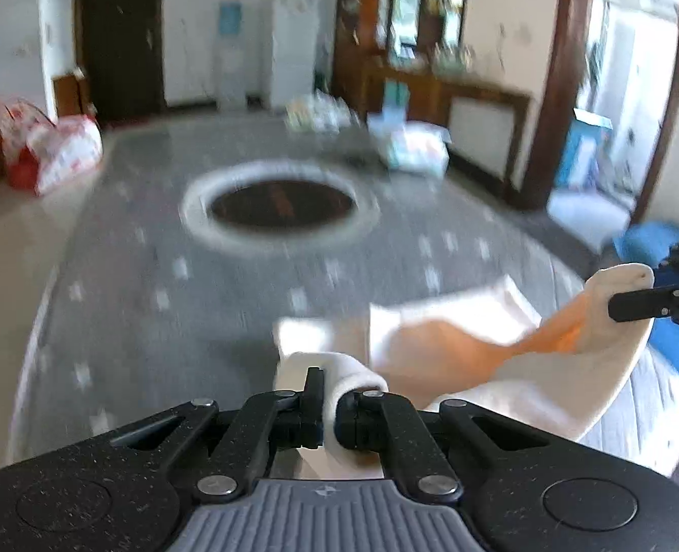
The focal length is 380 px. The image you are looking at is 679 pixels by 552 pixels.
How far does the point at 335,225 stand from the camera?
540 mm

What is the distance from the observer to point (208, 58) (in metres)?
3.561

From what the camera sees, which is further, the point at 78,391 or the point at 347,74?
the point at 347,74

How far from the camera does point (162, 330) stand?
13.53 inches

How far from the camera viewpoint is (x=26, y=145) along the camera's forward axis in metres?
2.203

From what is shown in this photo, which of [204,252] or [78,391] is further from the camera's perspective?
[204,252]

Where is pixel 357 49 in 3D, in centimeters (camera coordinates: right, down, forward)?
(21.5, -256.8, 371.6)

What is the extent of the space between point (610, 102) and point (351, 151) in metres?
3.642

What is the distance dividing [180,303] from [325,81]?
4351mm

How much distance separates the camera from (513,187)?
2.255 metres

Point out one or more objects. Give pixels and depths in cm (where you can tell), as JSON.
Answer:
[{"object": "desk", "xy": [161, 284], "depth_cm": 40.1}, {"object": "dark door", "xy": [123, 34], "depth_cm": 302.7}, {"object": "white garment", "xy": [451, 335]}, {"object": "dark round inset", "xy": [279, 204], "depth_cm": 58.5}, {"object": "white cabinet", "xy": [292, 44], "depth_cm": 346.2}]

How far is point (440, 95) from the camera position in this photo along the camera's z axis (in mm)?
1691

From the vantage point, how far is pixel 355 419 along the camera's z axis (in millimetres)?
101

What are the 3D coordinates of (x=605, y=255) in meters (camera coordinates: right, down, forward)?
(0.830, -0.068, 0.964)

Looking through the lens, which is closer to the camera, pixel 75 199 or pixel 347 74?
pixel 75 199

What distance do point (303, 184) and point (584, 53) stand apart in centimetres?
219.0

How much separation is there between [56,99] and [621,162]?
5.726 metres

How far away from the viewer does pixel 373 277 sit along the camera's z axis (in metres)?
0.444
